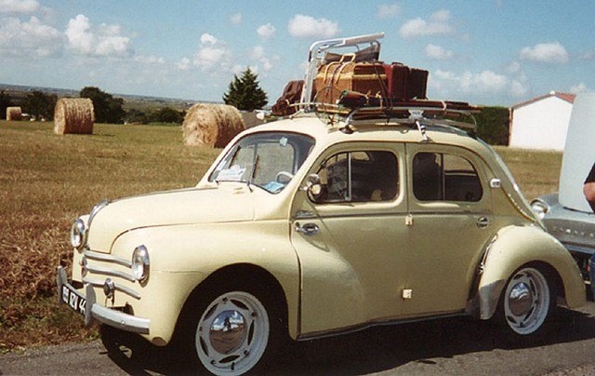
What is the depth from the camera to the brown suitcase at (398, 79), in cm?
580.9
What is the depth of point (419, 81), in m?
5.969
